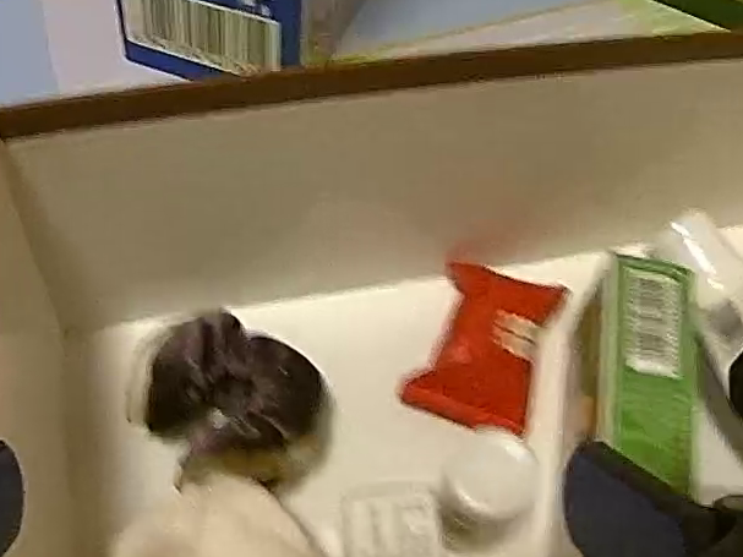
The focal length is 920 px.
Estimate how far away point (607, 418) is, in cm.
25.5
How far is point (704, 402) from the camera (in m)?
0.305
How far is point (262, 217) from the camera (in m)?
0.298
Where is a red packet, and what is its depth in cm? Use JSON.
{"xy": [486, 359], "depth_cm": 30.8}
